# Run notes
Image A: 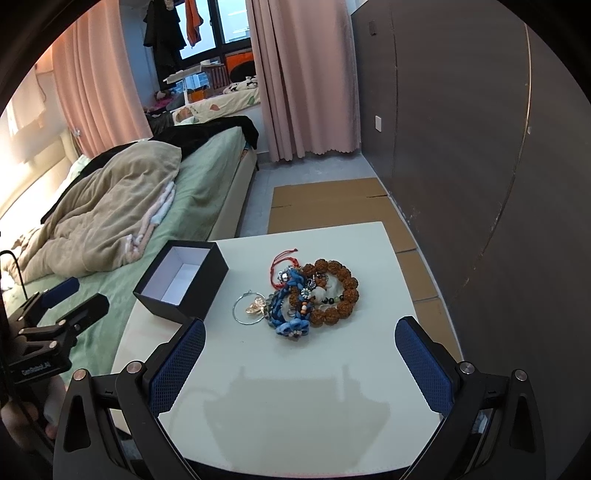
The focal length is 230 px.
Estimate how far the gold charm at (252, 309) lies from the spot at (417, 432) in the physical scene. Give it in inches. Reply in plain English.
That's roughly 9.8 inches.
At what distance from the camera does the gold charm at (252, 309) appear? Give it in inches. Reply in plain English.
It's roughly 11.3 inches from the lens.
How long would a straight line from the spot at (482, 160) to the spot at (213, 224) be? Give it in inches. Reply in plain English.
About 33.8 inches.
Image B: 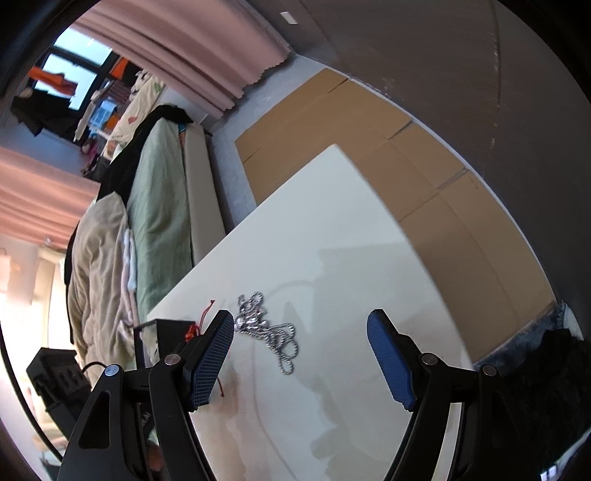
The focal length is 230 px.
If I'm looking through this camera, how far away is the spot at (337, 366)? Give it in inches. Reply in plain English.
Maybe 6.3 inches.
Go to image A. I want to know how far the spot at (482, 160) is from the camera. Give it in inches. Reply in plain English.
About 16.0 inches from the camera.
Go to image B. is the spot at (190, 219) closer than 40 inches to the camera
Yep.
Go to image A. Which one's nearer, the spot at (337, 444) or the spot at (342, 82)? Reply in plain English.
The spot at (337, 444).
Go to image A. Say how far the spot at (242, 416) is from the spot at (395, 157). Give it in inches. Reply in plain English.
It's about 47.1 inches.
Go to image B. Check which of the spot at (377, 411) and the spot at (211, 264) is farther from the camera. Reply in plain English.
It would be the spot at (211, 264).
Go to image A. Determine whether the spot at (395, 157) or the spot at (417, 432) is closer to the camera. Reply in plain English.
The spot at (417, 432), I think.
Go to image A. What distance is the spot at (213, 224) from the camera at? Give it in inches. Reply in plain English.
29.7 inches.
